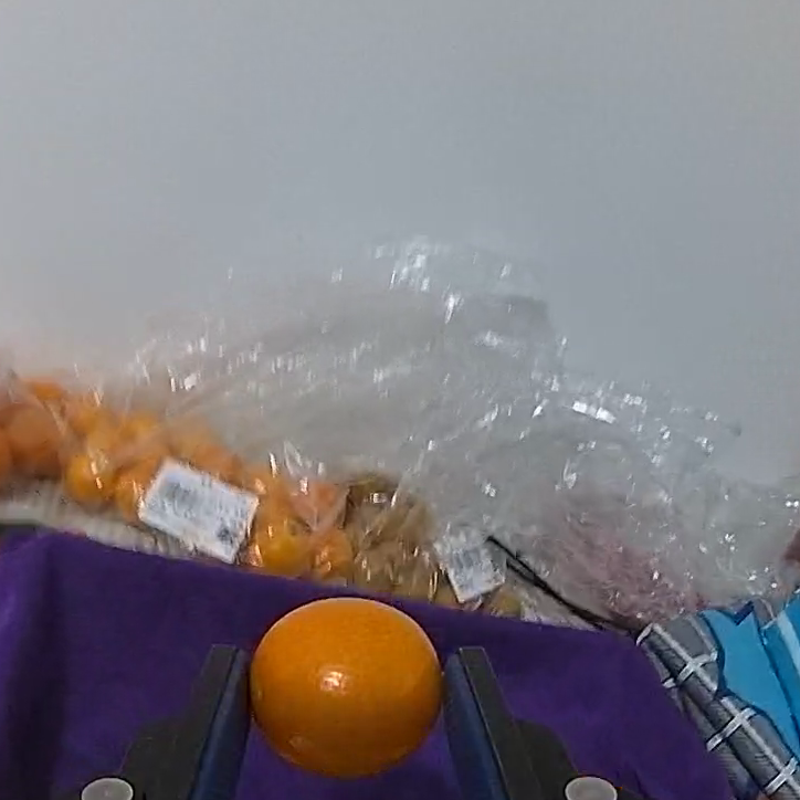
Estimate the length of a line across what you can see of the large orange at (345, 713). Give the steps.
Physical size ≈ 3.2 cm
Endpoints: (345, 598), (345, 777)
Size in pixels = 777 - 598 = 179 px
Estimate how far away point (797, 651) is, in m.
0.403
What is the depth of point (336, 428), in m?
0.409
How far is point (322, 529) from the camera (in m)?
0.367
